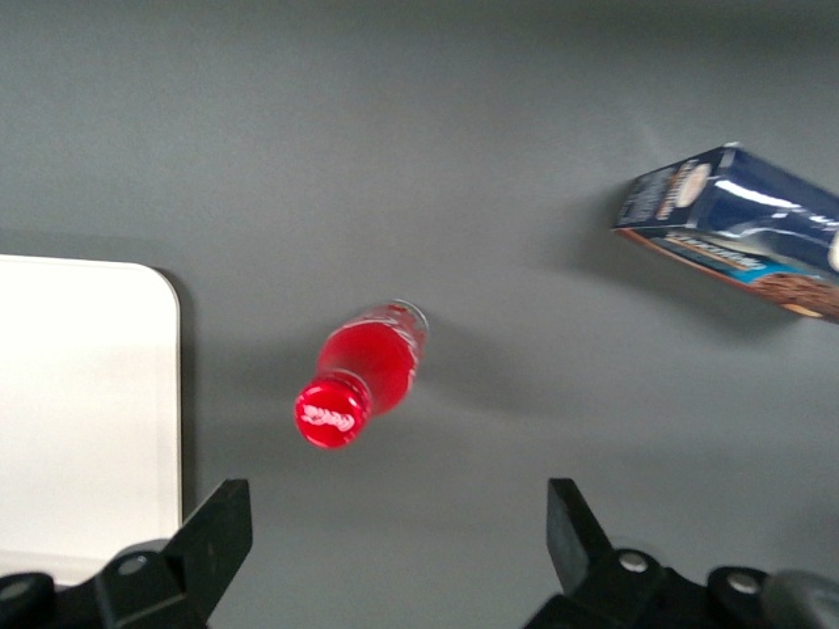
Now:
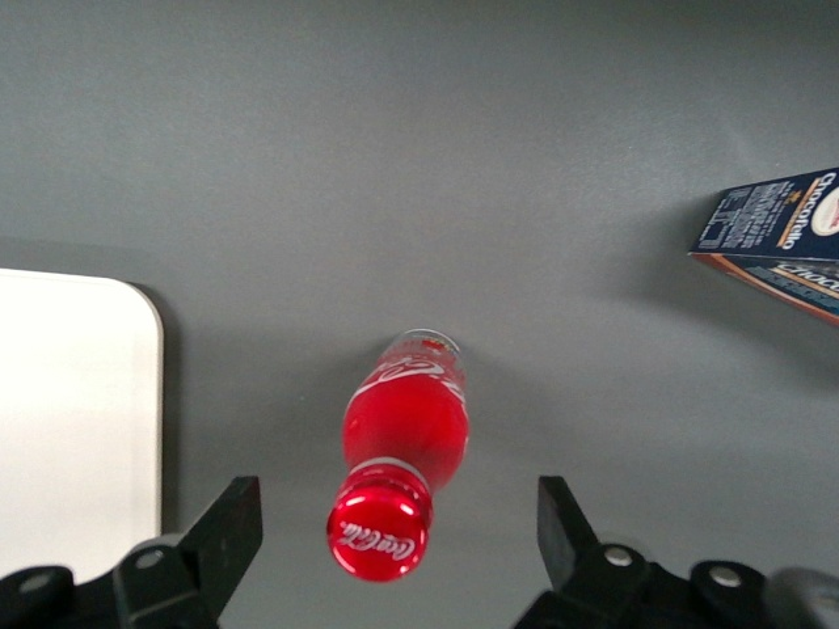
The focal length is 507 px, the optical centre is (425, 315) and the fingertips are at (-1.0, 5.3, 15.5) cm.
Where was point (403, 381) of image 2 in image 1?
[361, 326]
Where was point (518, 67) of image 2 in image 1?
[464, 78]
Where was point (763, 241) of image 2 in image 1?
[652, 215]
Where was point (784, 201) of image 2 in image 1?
[665, 183]
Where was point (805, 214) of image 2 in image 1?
[675, 192]
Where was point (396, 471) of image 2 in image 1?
[346, 376]
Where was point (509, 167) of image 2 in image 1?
[459, 162]
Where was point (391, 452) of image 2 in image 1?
[346, 369]
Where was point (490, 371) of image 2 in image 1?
[451, 333]
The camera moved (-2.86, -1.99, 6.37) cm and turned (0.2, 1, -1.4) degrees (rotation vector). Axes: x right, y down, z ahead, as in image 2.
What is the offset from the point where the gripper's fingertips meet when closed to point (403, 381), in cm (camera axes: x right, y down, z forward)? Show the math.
In image 1: (361, 326)
Lens distortion: small
Corrected for the turn = (361, 326) rotated by (-0.2, -1, 1.4) degrees = (352, 326)
Disparity in y = 326 − 381 = -55 px
Pixels from centre = 326 − 315 = 11 px
Depth = (focal length × move down − pixels from centre × move ahead) ÷ disparity = (507 × (-1.99) − 11 × 6.37) ÷ (-55) = (-1008.93 − 70.07) ÷ (-55) = -1079 ÷ (-55) = 19.6 cm
Right of the camera = (x − centre x) × depth ÷ focal length = (403 − 425) × 19.6 ÷ 507 = -0.9 cm
Down from the camera = (y − centre y) × depth ÷ focal length = (381 − 315) × 19.6 ÷ 507 = 2.6 cm
Offset = (right, down, depth) − fingertips = (-0.9, 2.6, 19.6) − (-1.0, 5.3, 15.5) = (0.1, -2.7, 4.1) cm
Between the fingers? no
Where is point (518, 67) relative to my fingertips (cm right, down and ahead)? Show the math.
In image 1: (464, 78)
Lens distortion: small
Corrected for the turn = (464, 78) rotated by (-0.2, -1, 1.4) degrees = (461, 81)
Disparity in x = 461 − 518 = -57 px
Pixels from centre = 461 − 425 = 36 px
Depth = (focal length × move right − pixels from centre × move ahead) ÷ disparity = (507 × (-2.86) − 36 × 6.37) ÷ (-57) = (-1450.02 − 229.32) ÷ (-57) = -1679.34 ÷ (-57) = 29.5 cm
Right of the camera ≈ 5.5 cm
Down from the camera ≈ -14.6 cm
Offset = (right, down, depth) − fingertips = (5.5, -14.6, 29.5) − (-1.0, 5.3, 15.5) = (6.5, -19.9, 14.0) cm
Between the fingers? no
